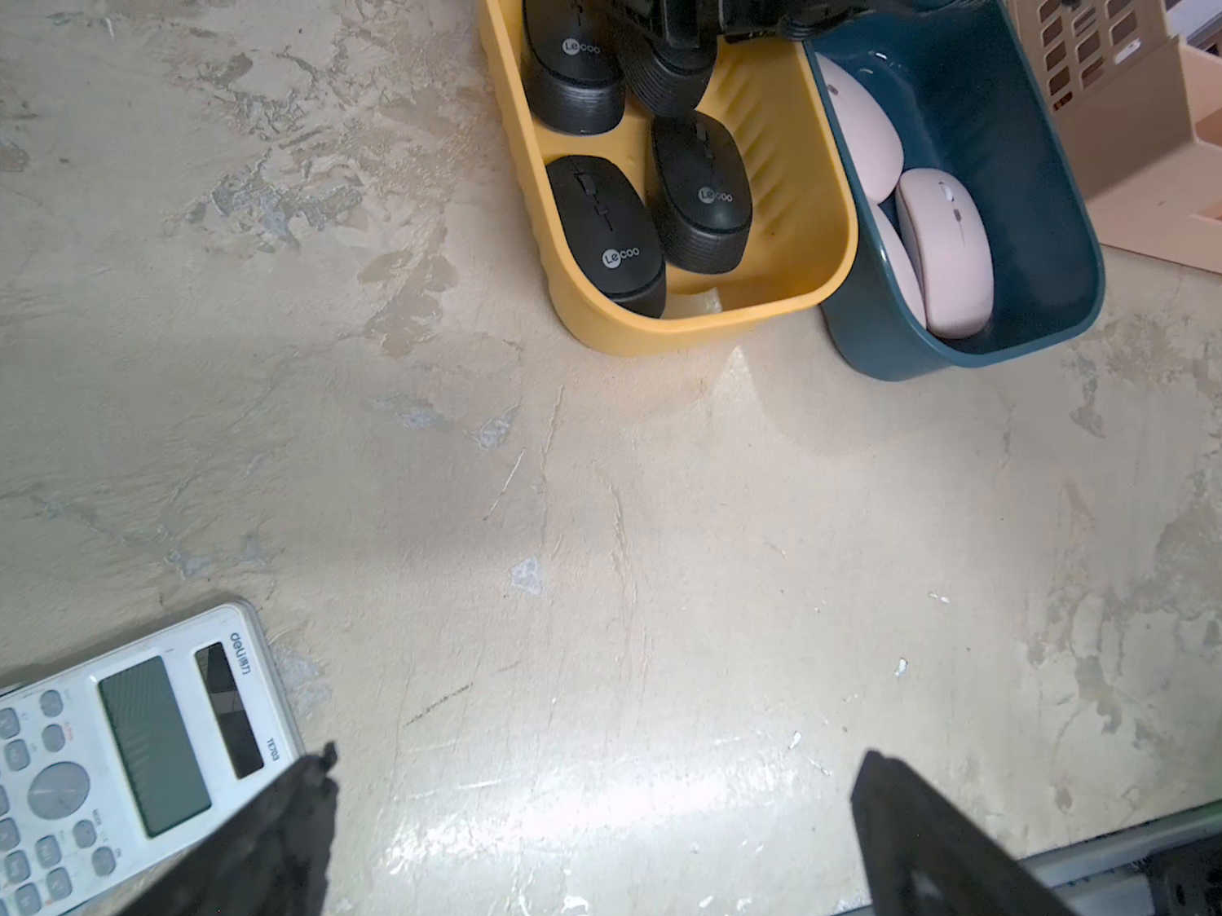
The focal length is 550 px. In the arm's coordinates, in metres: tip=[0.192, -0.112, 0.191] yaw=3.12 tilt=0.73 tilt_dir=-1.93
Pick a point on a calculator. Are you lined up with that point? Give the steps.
Calculator: at (59, 764)
Where the gripper would land if lowered straight down: (504, 670)
Offset right in the picture ≈ -0.162 m
Offset up in the picture ≈ -0.024 m
Picture right, in the arm's axes = (cos(yaw), sin(yaw)) = (cos(3.12), sin(3.12)) = (-1.000, 0.022)
Picture up, in the arm's axes = (-sin(yaw), cos(yaw)) = (-0.022, -1.000)
Move = offset right * picture right + offset up * picture up = -0.162 * (-1.000, 0.022) + (-0.024) * (-0.022, -1.000) = (0.163, 0.020) m
Target = tip + move = (0.192, -0.112) + (0.163, 0.020) = (0.355, -0.092) m
Length of the move = sqrt(0.163^2 + 0.020^2) = 0.164 m
Lined up (within 0.02 m)? 0.164 >= 0.02, so no
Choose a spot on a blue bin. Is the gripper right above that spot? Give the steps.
Blue bin: at (1034, 170)
Where the gripper would land if lowered straight down: (504, 670)
Offset right in the picture ≈ 0.310 m
Offset up in the picture ≈ 0.275 m
Picture right, in the arm's axes = (cos(yaw), sin(yaw)) = (cos(3.12), sin(3.12)) = (-1.000, 0.022)
Picture up, in the arm's axes = (-sin(yaw), cos(yaw)) = (-0.022, -1.000)
Move = offset right * picture right + offset up * picture up = 0.310 * (-1.000, 0.022) + 0.275 * (-0.022, -1.000) = (-0.316, -0.268) m
Target = tip + move = (0.192, -0.112) + (-0.316, -0.268) = (-0.124, -0.380) m
Length of the move = sqrt((-0.316)^2 + (-0.268)^2) = 0.414 m
Lined up (within 0.02 m)? 0.414 >= 0.02, so no
